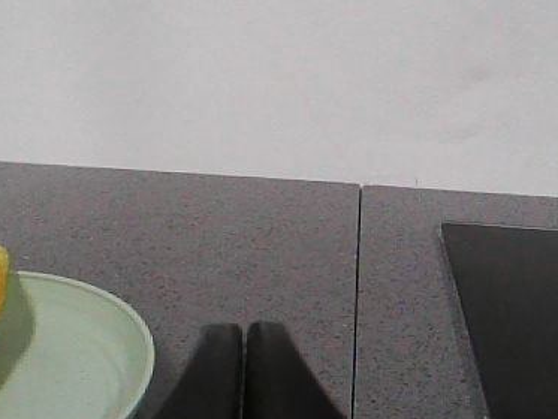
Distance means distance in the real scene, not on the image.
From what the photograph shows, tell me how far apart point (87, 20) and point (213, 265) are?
285mm

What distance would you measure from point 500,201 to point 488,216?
36 millimetres

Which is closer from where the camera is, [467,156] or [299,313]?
[299,313]

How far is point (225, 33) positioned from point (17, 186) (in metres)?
0.213

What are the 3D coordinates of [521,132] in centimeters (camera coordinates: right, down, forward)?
(19.9, -6.4, 62.3)

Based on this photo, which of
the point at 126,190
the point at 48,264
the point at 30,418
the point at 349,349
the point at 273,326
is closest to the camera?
the point at 273,326

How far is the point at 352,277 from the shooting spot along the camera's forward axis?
46.6 centimetres

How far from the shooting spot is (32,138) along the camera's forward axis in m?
0.679

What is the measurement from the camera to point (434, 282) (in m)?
0.465

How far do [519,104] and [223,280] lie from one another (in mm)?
310

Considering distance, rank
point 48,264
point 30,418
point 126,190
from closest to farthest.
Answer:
point 30,418 → point 48,264 → point 126,190

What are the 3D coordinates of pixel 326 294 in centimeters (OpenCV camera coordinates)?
(2.8, 5.0, 44.2)

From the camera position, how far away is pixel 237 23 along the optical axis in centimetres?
61.8

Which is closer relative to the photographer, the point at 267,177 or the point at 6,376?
the point at 6,376

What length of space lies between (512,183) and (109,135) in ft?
1.157

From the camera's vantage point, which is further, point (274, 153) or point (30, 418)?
point (274, 153)

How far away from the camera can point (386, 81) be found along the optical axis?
0.622m

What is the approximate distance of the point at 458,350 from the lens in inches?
15.16

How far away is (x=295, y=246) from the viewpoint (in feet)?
1.681

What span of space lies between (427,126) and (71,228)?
303mm

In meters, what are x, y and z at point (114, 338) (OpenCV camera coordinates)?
(-0.077, 0.061, 0.349)

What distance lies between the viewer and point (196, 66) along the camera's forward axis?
2.091 ft

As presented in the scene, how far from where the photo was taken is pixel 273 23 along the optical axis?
0.615 meters
